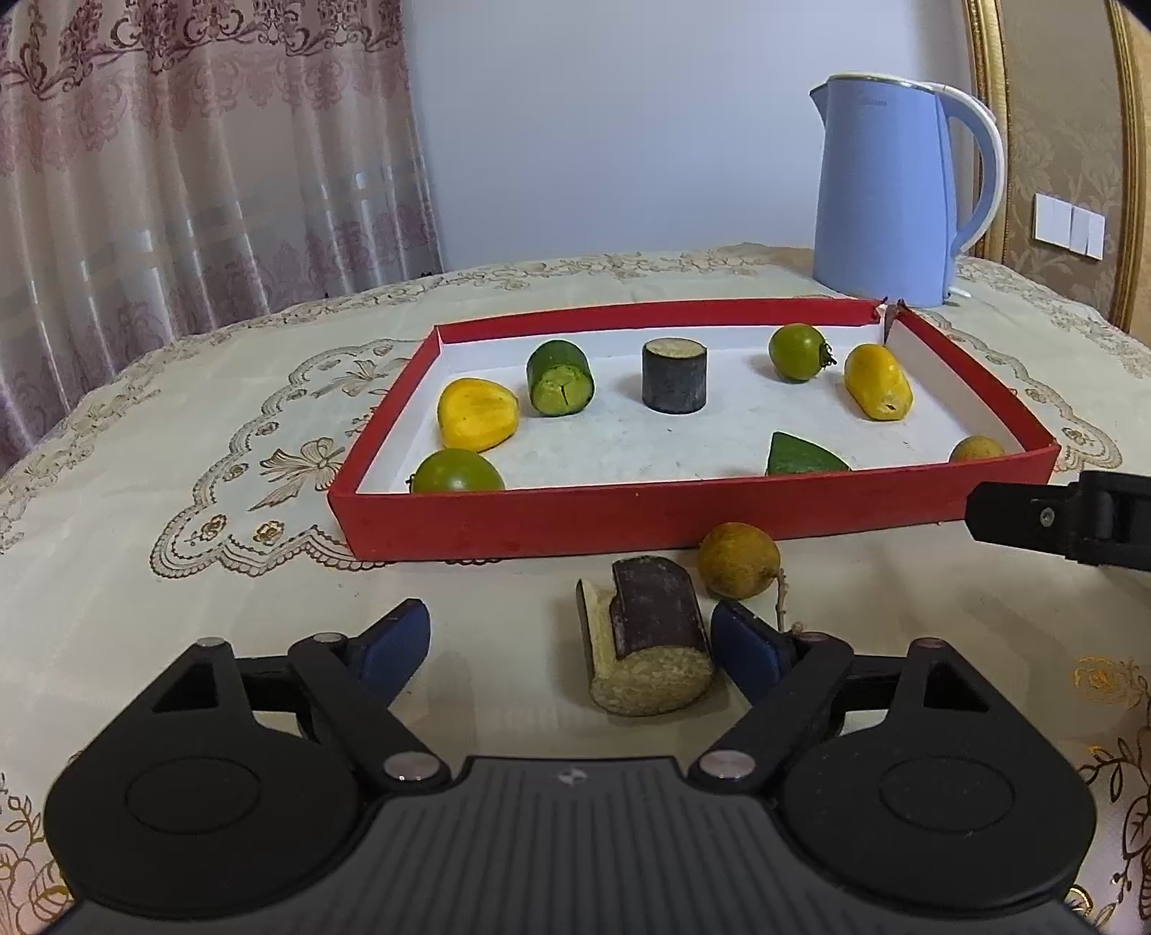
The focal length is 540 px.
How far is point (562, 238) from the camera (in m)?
1.187
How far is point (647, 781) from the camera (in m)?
0.057
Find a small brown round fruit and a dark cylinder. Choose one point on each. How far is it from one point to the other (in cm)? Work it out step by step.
Small brown round fruit: at (739, 559), depth ≈ 16.2 cm
Dark cylinder: at (675, 376), depth ≈ 26.0 cm
Offset in the image plane ≈ 7.6 cm
Depth offset = 26.0 - 16.2 = 9.8 cm
Straight-line distance = sqrt(offset in the image plane^2 + depth offset^2) = sqrt(7.6^2 + 9.8^2) = 12.4 cm
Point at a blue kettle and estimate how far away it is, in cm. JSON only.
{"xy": [896, 191], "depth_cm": 37.9}
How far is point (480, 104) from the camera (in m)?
1.033
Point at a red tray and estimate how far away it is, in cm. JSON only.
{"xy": [648, 515], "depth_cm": 18.2}
